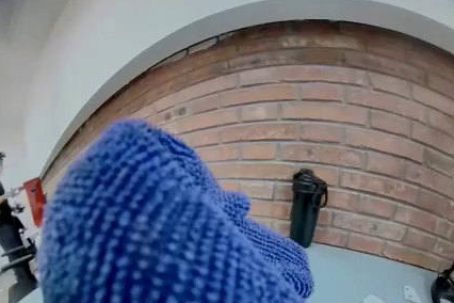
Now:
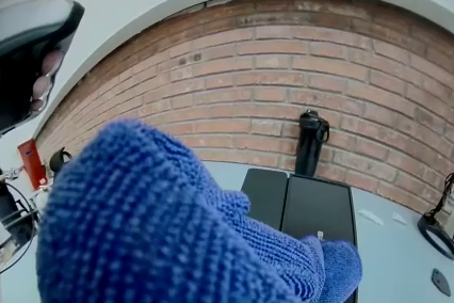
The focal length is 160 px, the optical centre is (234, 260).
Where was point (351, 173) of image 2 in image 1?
[353, 236]
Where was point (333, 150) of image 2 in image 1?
[332, 213]
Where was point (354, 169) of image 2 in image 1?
[357, 231]
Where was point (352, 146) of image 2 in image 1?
[354, 206]
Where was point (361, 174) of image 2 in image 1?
[366, 236]
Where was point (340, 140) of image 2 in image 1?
[340, 200]
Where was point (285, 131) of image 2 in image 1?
[277, 194]
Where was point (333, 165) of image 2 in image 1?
[332, 229]
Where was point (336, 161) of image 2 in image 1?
[336, 224]
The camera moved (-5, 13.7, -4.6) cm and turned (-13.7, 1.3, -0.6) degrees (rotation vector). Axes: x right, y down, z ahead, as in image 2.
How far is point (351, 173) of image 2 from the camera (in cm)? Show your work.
In image 1: (353, 236)
Lens distortion: too large to triangulate
Depth by eye ≈ 45.8 cm
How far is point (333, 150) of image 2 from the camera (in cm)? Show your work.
In image 1: (332, 213)
Lens distortion: too large to triangulate
Depth by eye ≈ 43.8 cm
